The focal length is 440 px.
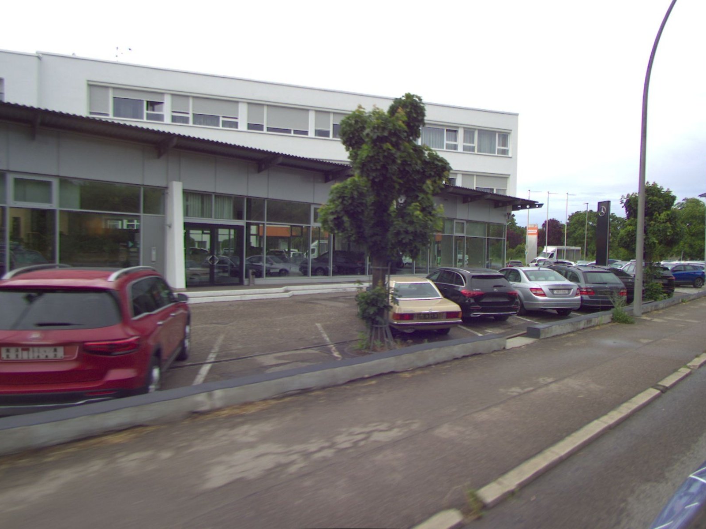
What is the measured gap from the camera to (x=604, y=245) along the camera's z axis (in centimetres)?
3665

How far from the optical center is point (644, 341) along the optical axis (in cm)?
790

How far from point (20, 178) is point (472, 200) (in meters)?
21.8

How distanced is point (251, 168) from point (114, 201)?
325 inches

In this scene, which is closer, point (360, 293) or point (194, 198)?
point (360, 293)

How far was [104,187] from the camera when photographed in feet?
52.7

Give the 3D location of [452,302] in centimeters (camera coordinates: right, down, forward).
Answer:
(224, 83, 990)

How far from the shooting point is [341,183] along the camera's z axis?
7726 mm

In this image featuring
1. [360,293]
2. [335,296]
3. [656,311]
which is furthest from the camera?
[335,296]

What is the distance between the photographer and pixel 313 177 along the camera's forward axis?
19.3 metres

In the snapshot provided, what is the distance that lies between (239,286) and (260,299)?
1.25 metres

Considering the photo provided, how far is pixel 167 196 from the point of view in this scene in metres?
15.4

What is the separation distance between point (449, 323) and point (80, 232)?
27658 mm

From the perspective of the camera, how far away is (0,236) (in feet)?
41.2

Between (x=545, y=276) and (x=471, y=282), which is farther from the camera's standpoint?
(x=545, y=276)

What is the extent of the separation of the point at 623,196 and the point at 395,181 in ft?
56.9

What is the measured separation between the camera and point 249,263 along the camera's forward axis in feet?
58.6

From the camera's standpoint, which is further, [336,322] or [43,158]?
[43,158]

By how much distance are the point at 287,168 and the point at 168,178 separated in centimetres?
497

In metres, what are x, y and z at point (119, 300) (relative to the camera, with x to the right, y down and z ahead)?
(-2.44, 0.36, 4.58)

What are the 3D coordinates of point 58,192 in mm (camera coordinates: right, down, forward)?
(-9088, -2140, 13467)

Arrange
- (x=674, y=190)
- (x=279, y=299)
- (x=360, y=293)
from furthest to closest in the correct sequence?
(x=674, y=190), (x=279, y=299), (x=360, y=293)

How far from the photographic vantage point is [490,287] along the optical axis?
11444mm
